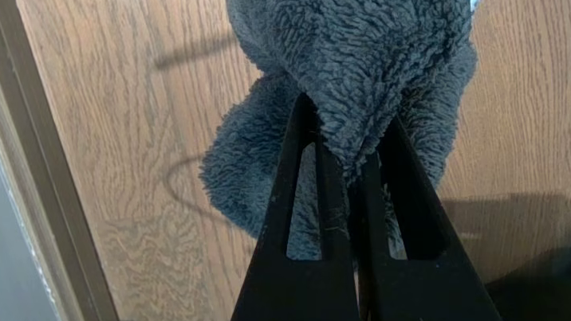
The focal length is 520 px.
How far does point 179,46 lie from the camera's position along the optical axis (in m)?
0.490

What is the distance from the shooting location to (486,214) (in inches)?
22.19

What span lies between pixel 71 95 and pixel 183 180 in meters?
0.140

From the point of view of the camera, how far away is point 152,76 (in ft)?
1.658

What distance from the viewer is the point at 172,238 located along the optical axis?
59.2 cm

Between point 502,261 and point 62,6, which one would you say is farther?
point 502,261

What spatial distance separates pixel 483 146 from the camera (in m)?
0.527

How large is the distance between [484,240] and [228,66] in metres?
0.337

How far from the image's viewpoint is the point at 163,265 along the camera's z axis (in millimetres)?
610

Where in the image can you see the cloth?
(344, 9)

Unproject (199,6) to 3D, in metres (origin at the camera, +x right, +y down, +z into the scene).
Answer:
(-0.078, -0.141, 0.471)

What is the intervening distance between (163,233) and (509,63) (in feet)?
1.320

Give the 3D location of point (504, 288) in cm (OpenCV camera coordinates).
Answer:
(25.1, 14.6, 60.2)

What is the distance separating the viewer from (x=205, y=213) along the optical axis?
1.881 feet

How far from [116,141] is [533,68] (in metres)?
0.418

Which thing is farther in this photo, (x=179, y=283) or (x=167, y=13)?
(x=179, y=283)

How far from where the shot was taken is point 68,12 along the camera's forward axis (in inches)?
18.85
